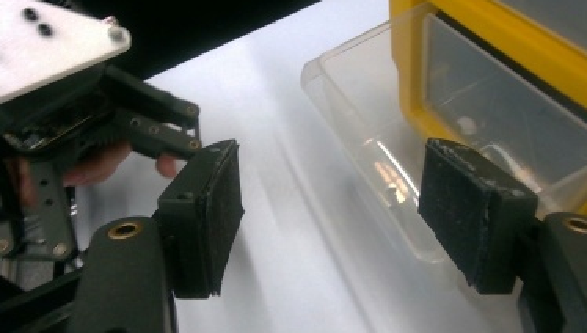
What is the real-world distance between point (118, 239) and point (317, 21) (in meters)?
0.365

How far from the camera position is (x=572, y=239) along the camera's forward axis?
63mm

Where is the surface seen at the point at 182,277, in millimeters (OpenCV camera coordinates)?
(-25, 25, 78)

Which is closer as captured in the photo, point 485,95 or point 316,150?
point 485,95

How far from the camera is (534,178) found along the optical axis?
16.9 cm

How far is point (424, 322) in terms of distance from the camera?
189mm

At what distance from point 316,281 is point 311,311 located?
19 millimetres

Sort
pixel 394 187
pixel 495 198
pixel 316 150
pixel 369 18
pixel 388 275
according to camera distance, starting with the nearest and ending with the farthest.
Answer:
pixel 495 198
pixel 394 187
pixel 388 275
pixel 316 150
pixel 369 18

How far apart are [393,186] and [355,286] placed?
0.107m

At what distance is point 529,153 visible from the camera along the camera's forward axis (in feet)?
0.534

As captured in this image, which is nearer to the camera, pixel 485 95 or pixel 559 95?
pixel 559 95

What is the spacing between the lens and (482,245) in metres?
0.076

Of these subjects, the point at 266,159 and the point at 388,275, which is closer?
the point at 388,275

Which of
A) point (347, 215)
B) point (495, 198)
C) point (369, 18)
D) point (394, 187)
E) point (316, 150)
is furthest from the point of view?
point (369, 18)

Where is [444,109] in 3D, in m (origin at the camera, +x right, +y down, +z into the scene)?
(0.100, -0.038, 0.222)

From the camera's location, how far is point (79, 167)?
21.8 cm

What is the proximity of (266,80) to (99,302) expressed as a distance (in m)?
0.308

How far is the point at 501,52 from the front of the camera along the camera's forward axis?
0.149 metres

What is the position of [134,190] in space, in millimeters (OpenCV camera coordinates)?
(-140, 22, 306)

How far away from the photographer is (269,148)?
0.965 ft

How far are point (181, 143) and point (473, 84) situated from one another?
0.541ft

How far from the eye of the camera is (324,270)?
222 millimetres

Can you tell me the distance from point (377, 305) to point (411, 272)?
0.030m
